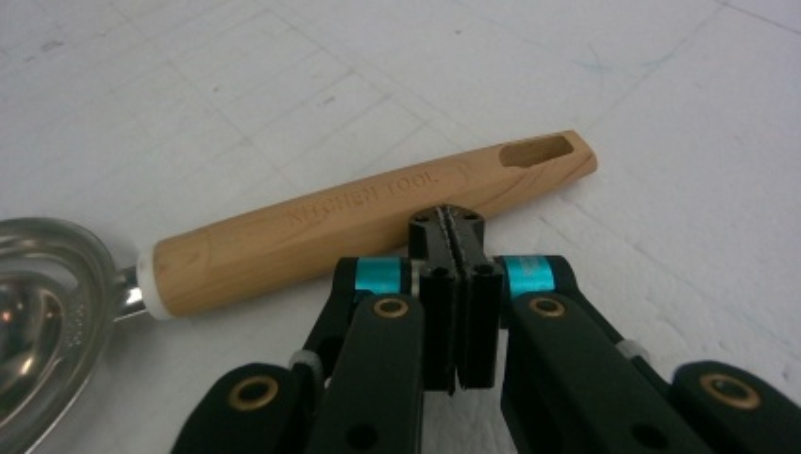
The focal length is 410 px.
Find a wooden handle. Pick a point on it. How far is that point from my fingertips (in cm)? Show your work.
Where the fingertips would meet: at (432, 250), depth ≈ 11.2 cm
Wooden handle: at (246, 256), depth ≈ 10.0 cm
Forward = object depth - fingertip depth = 10.0 - 11.2 = -1.2 cm
Right of the fingertips ≈ -4.6 cm
Down from the fingertips ≈ 0.1 cm
Total distance = sqrt(forward^2 + right^2 + down^2) = sqrt((-1.2)^2 + (-4.6)^2 + 0.1^2) = 4.8 cm
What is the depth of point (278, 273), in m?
0.102
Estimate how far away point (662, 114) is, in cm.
13.6
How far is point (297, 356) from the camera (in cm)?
6.5
